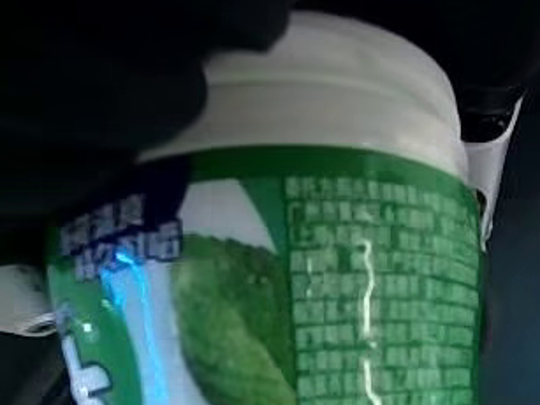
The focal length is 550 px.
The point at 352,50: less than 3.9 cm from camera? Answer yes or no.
no

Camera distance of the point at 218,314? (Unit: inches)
about 2.4 in

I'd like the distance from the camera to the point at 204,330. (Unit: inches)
about 2.4 in

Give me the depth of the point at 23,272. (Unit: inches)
about 3.2 in

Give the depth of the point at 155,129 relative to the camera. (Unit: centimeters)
about 6.5 cm

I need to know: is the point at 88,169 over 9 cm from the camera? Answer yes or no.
no

